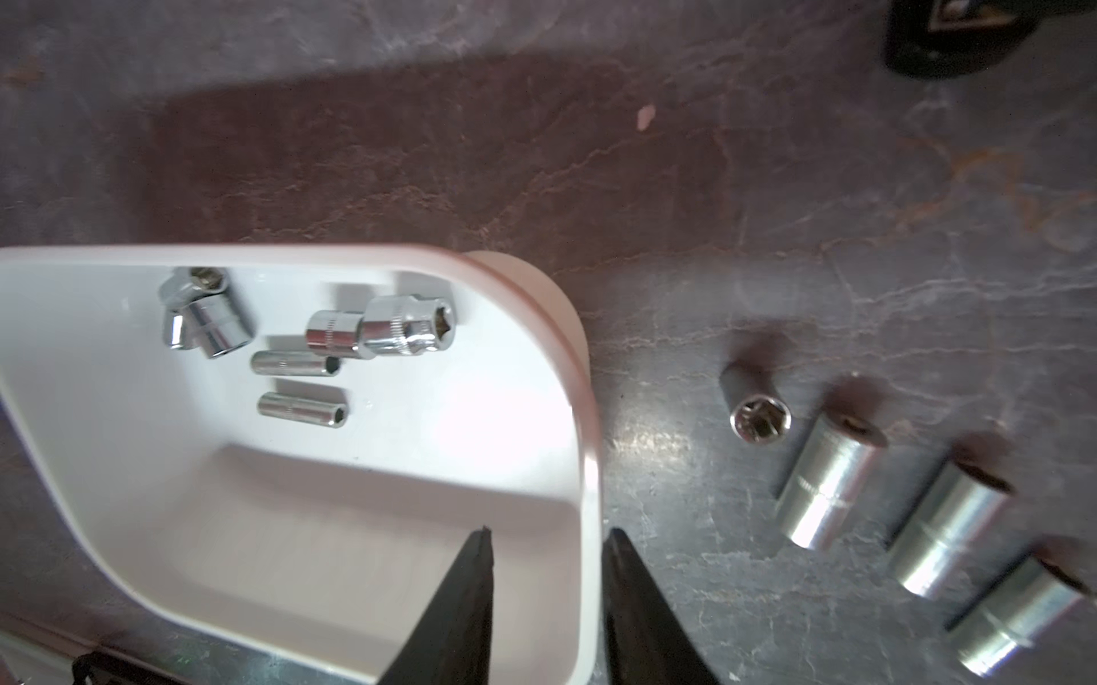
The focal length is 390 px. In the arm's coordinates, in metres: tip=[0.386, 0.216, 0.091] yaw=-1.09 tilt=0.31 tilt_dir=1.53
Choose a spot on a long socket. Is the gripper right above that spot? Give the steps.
Long socket: at (843, 446)
Where the gripper would land: (592, 406)
Gap right in the image: about 0.086 m
Gap up in the image: about 0.006 m, after correcting for the viewing angle (in raw pixels, the point is below the landing spot)
Image right, in the arm's axes = (cos(yaw), sin(yaw)) = (cos(-1.09), sin(-1.09)) = (0.462, -0.887)
Image up, in the arm's axes = (-sin(yaw), cos(yaw)) = (0.887, 0.462)
Move = gap right * image right + gap up * image up = 0.086 * (0.462, -0.887) + 0.006 * (0.887, 0.462) = (0.045, -0.074) m
Goal = tip + move = (0.386, 0.216) + (0.045, -0.074) = (0.431, 0.142) m
Distance to move = sqrt(0.045^2 + (-0.074)^2) = 0.087 m
Lined up (within 0.02 m)? 0.087 >= 0.02, so no
